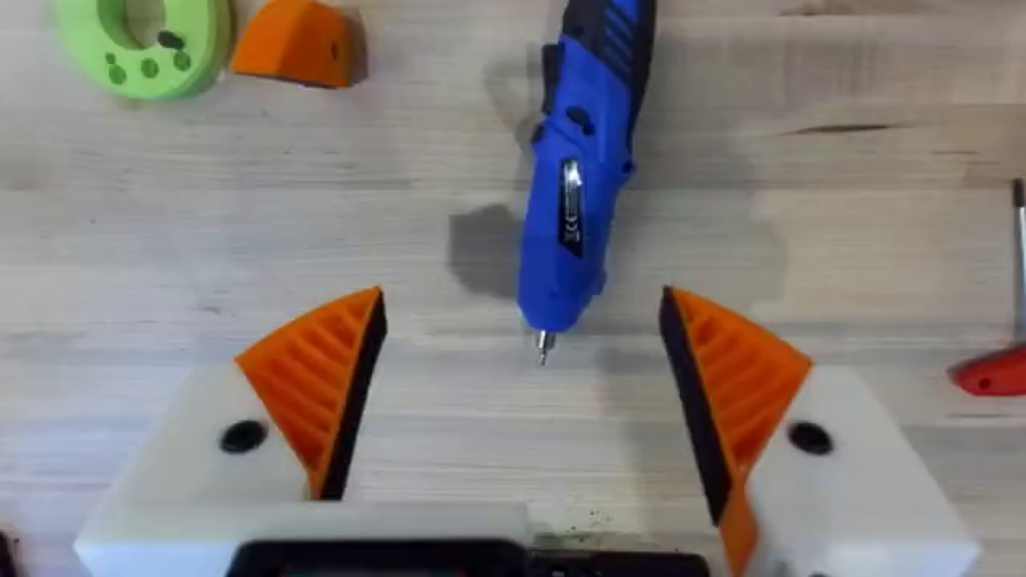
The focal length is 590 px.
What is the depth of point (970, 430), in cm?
36.4
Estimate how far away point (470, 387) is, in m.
0.38
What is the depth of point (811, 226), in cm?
33.7
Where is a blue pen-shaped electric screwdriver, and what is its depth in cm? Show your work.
Location: (597, 63)
Opposite edges: (535, 174), (624, 184)
Size in pixels = sqrt((624 - 535)**2 + (184 - 174)**2) = 90 px
Real size ~ 4.7 cm
Distance = focal length * real size / size in pixels = 590 * 4.7 / 90 = 30.8 cm
